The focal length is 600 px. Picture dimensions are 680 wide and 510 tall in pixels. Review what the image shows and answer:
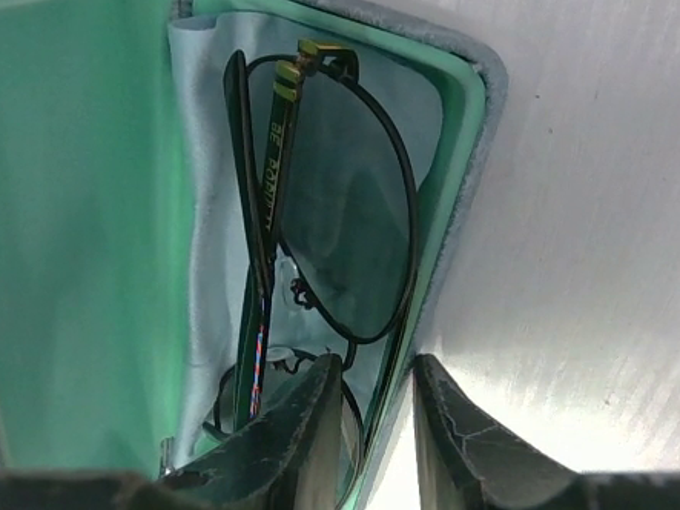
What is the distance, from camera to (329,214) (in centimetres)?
14.4

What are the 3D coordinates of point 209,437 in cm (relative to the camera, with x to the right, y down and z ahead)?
(-4.0, 5.6, 18.3)

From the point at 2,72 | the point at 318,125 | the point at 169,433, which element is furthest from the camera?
the point at 169,433

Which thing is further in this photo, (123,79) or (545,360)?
(545,360)

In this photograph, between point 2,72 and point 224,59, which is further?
point 224,59

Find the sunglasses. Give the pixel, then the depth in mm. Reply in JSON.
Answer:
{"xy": [347, 203], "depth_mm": 141}

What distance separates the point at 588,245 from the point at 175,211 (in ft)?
0.309

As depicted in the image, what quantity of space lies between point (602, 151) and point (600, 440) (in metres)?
0.073

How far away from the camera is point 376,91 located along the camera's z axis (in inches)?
4.95

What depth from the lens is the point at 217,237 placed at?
14.5 cm

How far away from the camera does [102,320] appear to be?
13.6 centimetres

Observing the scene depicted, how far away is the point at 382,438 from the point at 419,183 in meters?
0.075

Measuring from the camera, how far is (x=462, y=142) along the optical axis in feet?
0.369

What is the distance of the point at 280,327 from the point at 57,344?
0.055 metres

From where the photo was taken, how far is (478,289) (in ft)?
0.460

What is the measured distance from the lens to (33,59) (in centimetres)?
9.3

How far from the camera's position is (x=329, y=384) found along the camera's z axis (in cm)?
12.1

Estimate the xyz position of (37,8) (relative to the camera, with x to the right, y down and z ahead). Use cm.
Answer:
(-4.3, -3.5, 9.1)
